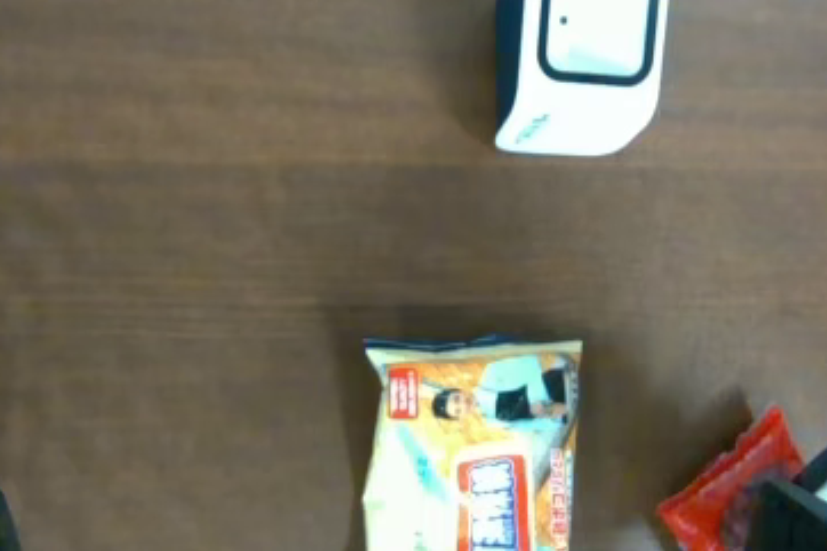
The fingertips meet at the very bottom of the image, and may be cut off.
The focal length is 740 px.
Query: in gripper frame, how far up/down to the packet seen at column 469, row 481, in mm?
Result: down by 219
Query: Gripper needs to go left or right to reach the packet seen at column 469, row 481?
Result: right
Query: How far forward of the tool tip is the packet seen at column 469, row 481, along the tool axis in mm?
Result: 249
